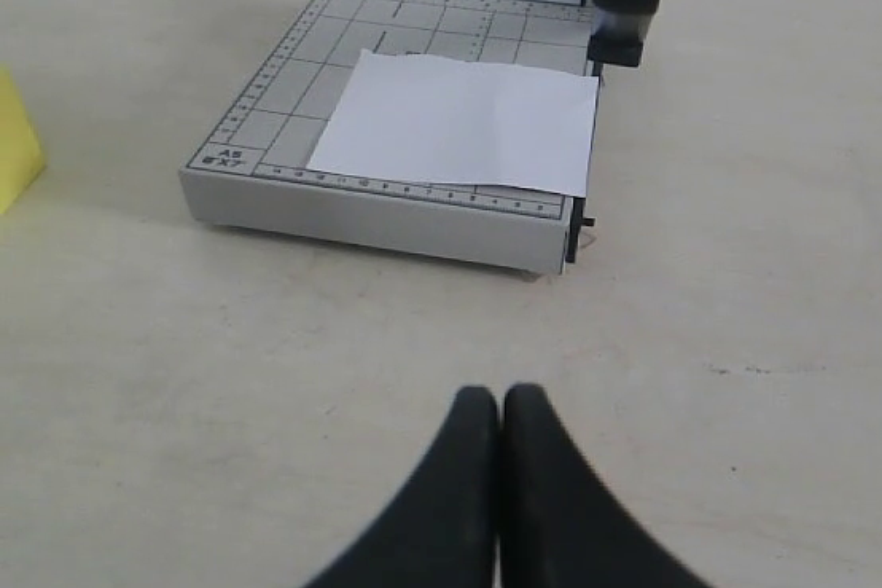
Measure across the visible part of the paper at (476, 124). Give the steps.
Actual span ≈ 12.9 cm
Edges: (334, 110), (591, 137)
Span in pixels = √((591 - 334)² + (137 - 110)²) = 258 px
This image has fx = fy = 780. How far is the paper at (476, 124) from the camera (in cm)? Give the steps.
Distance from the camera = focal length · actual span / span in pixels = 780 · 12.9 / 258 = 39.0 cm
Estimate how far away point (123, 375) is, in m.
0.320
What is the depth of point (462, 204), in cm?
34.6
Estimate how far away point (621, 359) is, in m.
0.334
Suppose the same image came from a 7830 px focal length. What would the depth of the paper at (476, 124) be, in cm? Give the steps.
Distance from the camera = focal length · actual span / span in pixels = 7830 · 12.9 / 258 = 391.5 cm
